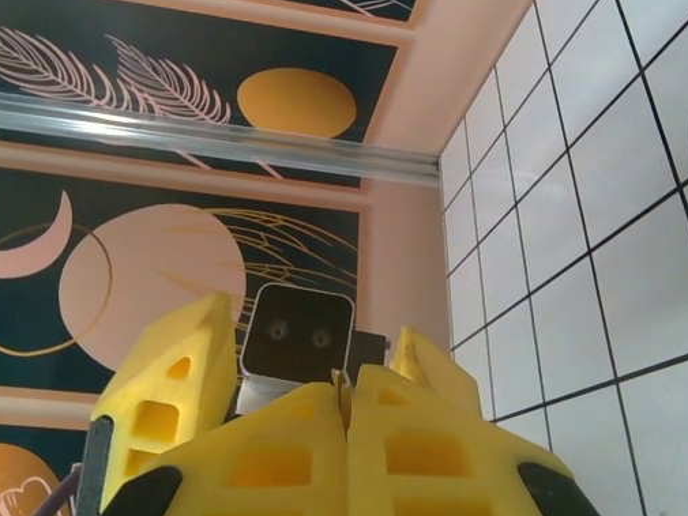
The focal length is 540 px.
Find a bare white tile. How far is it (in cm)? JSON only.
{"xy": [660, 312], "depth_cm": 34.4}
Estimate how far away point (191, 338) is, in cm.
12.4
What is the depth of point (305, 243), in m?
0.818
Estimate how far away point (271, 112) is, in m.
0.821
